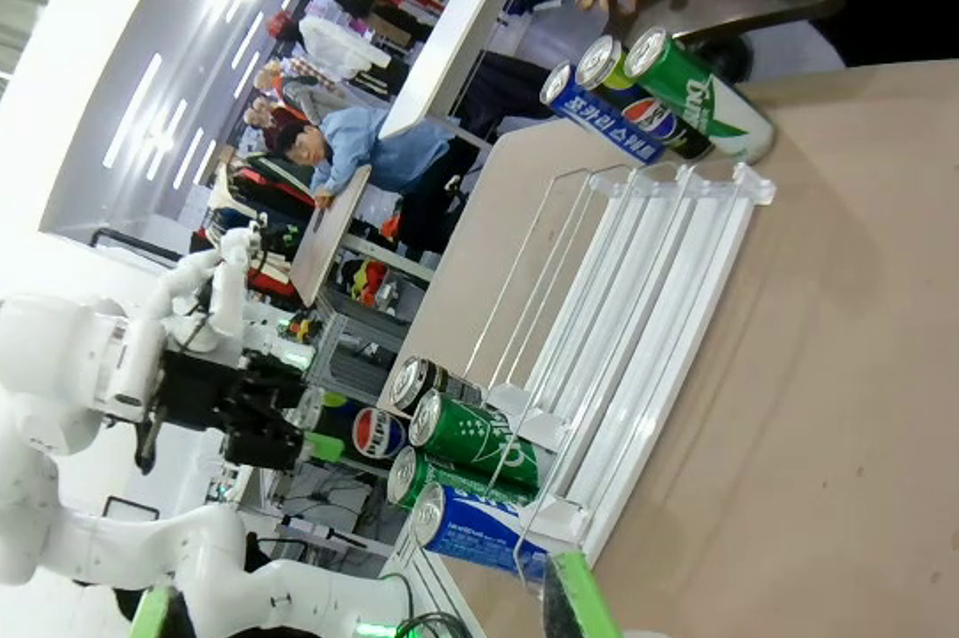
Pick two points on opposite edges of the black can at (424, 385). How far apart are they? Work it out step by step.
Physical span ~ 8.2 cm
Endpoints: (391, 385), (476, 385)
Apparent span = 476 - 391 = 85 px
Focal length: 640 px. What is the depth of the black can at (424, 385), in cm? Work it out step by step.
Distance from the camera = focal length * physical span / apparent span = 640 * 8.2 / 85 = 61.7 cm
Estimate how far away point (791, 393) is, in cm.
37.2
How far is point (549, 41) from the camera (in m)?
3.719
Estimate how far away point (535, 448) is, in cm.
57.4
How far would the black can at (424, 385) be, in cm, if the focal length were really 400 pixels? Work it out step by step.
Distance from the camera = focal length * physical span / apparent span = 400 * 8.2 / 85 = 38.6 cm
